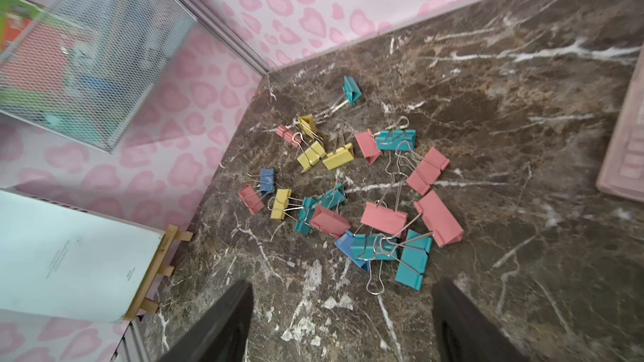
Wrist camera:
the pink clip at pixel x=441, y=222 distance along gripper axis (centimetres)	13.1
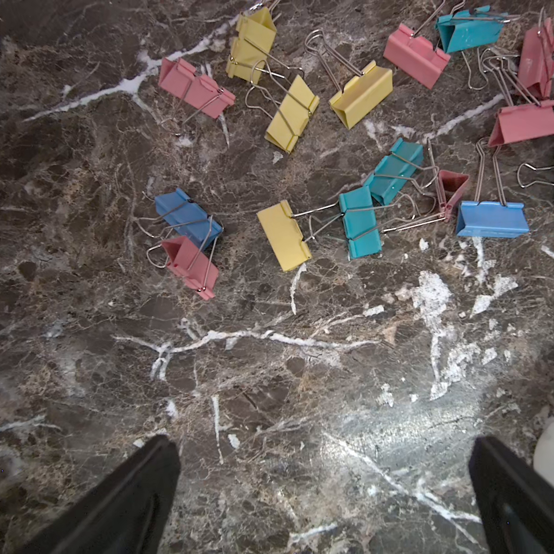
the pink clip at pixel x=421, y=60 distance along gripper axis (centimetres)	24.0
